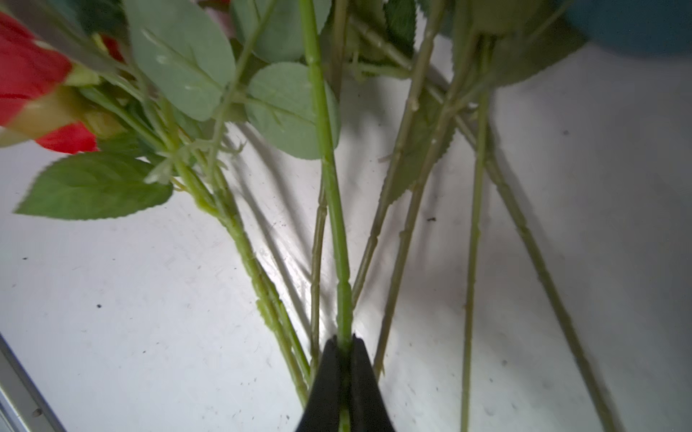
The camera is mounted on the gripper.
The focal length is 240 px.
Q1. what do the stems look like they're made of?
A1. Probably plastic

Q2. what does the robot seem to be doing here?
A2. It looks like it's gripping or picking up a green stem from a bunch of flowers.

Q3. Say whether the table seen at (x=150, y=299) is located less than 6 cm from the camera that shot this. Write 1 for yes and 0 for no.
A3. 0

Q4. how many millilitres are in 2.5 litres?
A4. 2.5 litres is 2500 millilitres.

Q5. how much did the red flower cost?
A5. Can't tell the price from a photo.

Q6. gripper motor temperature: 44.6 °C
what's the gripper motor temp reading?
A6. 44.6 °C

